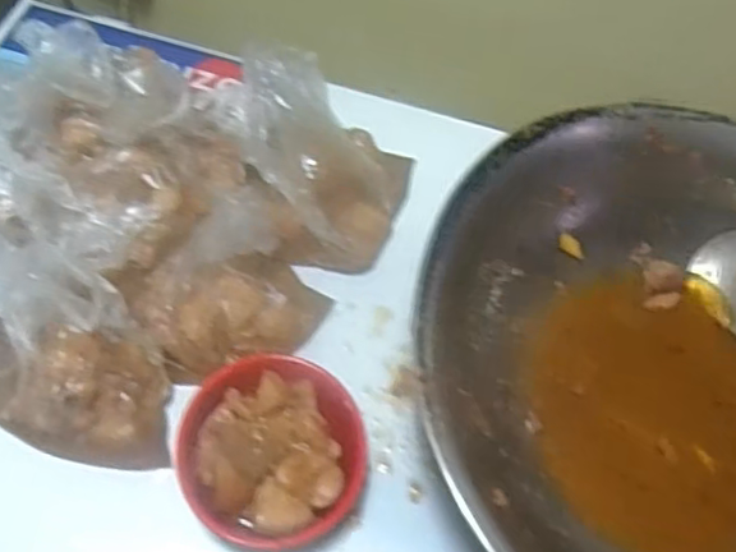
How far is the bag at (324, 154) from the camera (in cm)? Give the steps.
Opposite edges: (240, 80), (389, 239)
Physical size ≈ 18.5 cm
Apparent size = √((389 - 240)² + (239 - 80)²) = 218 px
Focal length ≈ 790 px
Distance from the camera = focal length · physical size / apparent size = 790 · 18.5 / 218 = 67.0 cm
